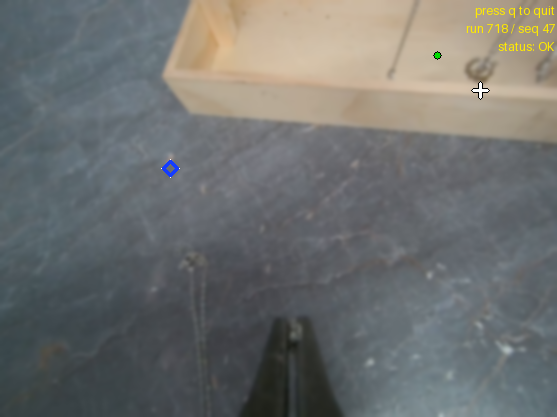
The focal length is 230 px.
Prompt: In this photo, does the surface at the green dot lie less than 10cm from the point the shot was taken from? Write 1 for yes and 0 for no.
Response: 0

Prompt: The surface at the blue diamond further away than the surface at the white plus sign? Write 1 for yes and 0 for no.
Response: 1

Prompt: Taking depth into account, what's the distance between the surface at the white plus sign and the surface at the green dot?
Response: Around 7.1cm

